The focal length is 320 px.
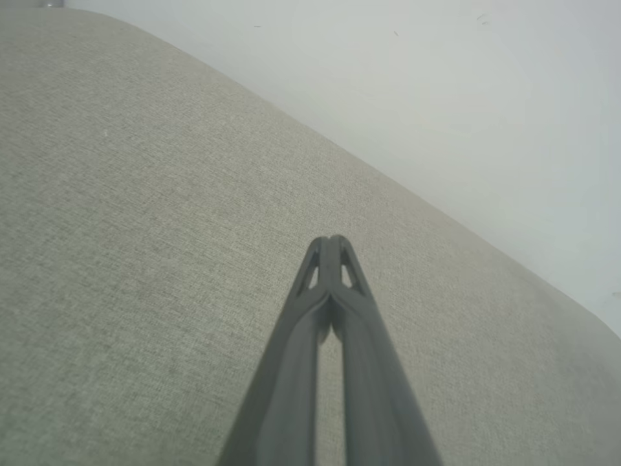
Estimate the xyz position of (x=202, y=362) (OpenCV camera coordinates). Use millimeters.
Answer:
(-57, 70, 178)

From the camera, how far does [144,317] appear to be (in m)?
0.179

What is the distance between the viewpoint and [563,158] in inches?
22.35

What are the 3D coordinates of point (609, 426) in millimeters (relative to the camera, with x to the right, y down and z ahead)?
(332, 219, 308)

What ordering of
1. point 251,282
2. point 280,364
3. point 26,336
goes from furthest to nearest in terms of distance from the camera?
point 251,282 → point 26,336 → point 280,364

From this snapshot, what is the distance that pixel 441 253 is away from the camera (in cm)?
37.0

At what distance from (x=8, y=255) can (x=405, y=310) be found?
0.261 meters

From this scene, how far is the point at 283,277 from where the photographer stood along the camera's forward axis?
0.770 feet

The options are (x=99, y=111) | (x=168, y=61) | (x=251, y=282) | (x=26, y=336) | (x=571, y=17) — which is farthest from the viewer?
(x=571, y=17)

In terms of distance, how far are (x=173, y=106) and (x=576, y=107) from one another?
2.163 ft

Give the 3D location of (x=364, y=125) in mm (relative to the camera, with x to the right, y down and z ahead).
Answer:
(108, -215, 616)

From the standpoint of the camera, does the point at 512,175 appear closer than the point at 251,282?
No

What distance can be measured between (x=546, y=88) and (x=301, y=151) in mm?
480

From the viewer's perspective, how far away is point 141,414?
0.154 meters

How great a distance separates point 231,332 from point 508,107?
613 mm

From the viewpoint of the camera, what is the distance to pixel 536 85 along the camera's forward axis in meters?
0.508

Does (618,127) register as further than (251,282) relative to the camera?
Yes

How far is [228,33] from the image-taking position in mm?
576

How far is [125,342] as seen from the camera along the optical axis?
168 mm

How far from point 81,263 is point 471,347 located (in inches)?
11.91

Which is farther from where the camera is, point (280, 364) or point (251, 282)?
point (251, 282)

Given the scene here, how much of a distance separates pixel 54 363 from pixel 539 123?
0.723 m

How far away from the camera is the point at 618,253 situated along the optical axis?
655 millimetres
